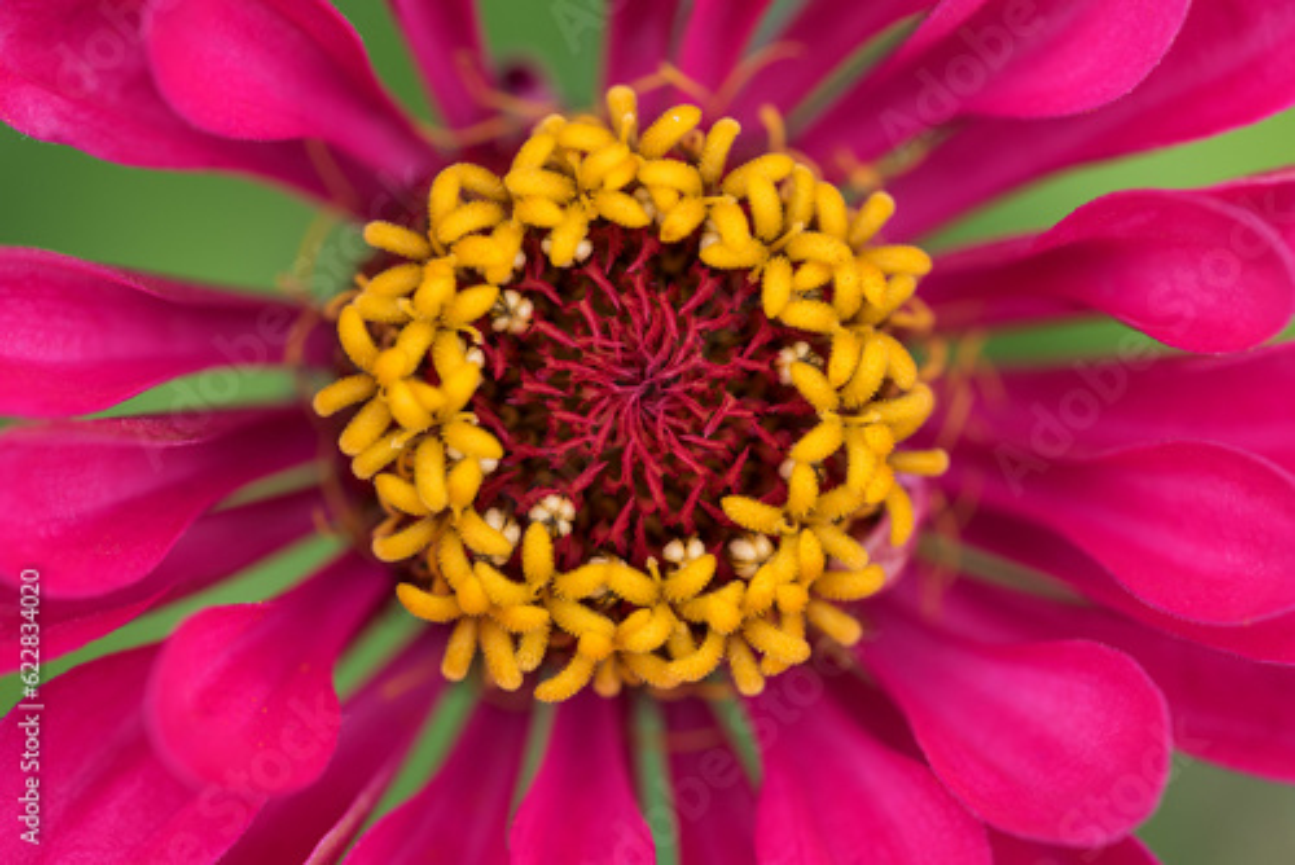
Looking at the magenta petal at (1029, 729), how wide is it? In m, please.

0.007 metres

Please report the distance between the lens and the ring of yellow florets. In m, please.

0.086 metres

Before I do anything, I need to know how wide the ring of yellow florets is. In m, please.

0.022 metres

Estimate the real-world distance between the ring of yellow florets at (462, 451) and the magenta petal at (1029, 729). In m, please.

0.022 metres

